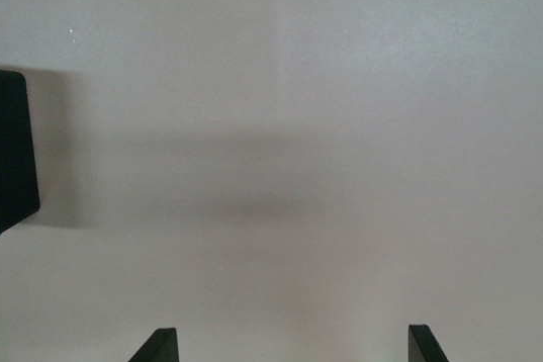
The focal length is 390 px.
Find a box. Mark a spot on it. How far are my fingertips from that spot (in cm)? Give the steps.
Where the fingertips would meet: at (294, 333), depth ≈ 16.4 cm
Box: at (12, 149), depth ≈ 55.6 cm
Ahead = object depth - fingertip depth = 55.6 - 16.4 = 39.2 cm
Right of the fingertips ≈ -43.0 cm
Down from the fingertips ≈ -11.9 cm
Total distance = √(ahead² + right² + down²) = √(39.2² + (-43.0)² + (-11.9)²) = 59.4 cm
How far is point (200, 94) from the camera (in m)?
0.582
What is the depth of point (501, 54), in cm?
55.0
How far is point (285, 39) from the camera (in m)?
0.557
